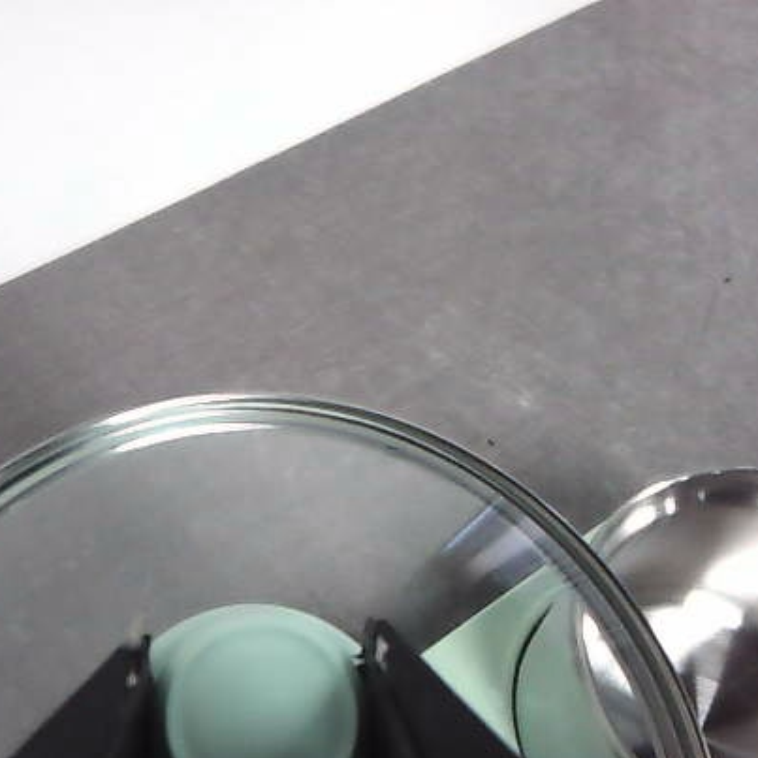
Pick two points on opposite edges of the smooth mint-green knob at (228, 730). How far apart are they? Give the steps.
True span ≈ 2.5 cm
Edges: (155, 734), (359, 725)
Span in the image = √((359 − 155)² + (734 − 725)²) = 204 px
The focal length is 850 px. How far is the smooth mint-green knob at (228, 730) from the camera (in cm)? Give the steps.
Distance = focal length × true span ÷ span in the image = 850 × 2.5 ÷ 204 = 10.4 cm
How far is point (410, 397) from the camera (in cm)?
53.2
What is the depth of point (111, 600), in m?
0.434
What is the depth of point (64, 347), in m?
0.554
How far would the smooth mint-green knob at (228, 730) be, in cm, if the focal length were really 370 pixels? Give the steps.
Distance = focal length × true span ÷ span in the image = 370 × 2.5 ÷ 204 = 4.5 cm
